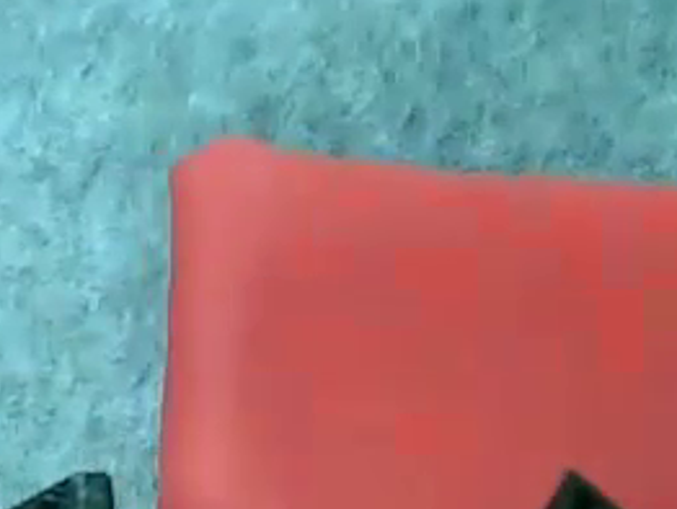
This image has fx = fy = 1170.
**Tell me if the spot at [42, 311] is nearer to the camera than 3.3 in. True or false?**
False.

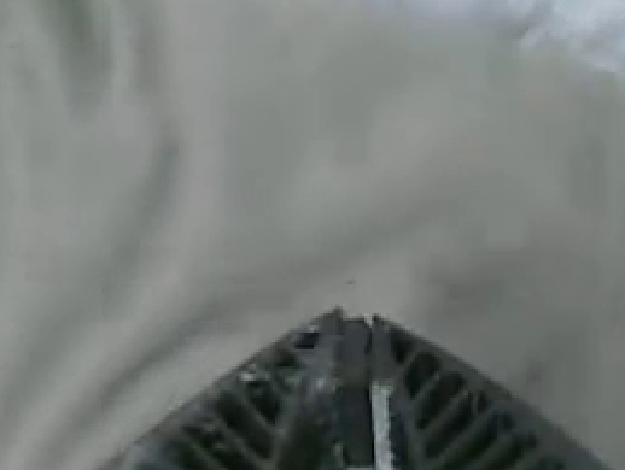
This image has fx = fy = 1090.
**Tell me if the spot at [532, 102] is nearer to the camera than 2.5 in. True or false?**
False.

